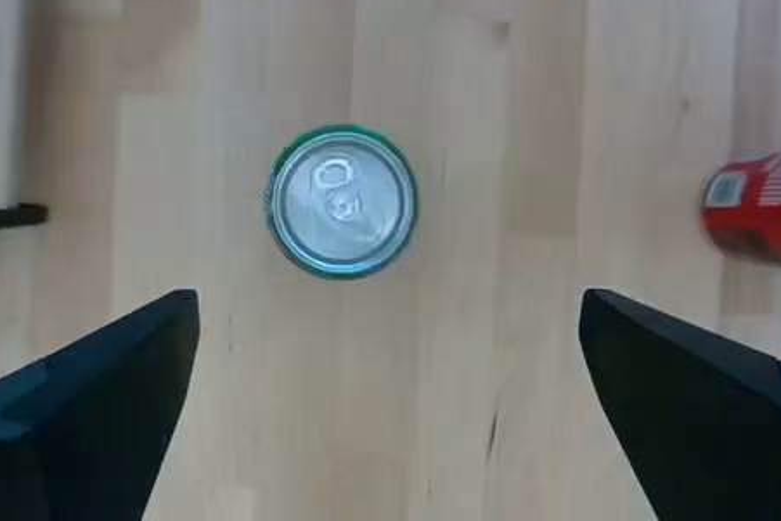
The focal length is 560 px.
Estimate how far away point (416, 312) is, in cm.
34.1
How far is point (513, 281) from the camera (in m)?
0.341
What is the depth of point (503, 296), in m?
0.341
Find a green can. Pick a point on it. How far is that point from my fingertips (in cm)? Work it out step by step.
Where the fingertips would meet: at (382, 313), depth ≈ 11.0 cm
Green can: at (343, 201), depth ≈ 21.5 cm
Ahead = object depth − fingertip depth = 21.5 − 11.0 = 10.5 cm
Right of the fingertips ≈ -0.5 cm
Down from the fingertips ≈ -2.4 cm
Straight-line distance = √(ahead² + right² + down²) = √(10.5² + (-0.5)² + (-2.4)²) = 10.8 cm
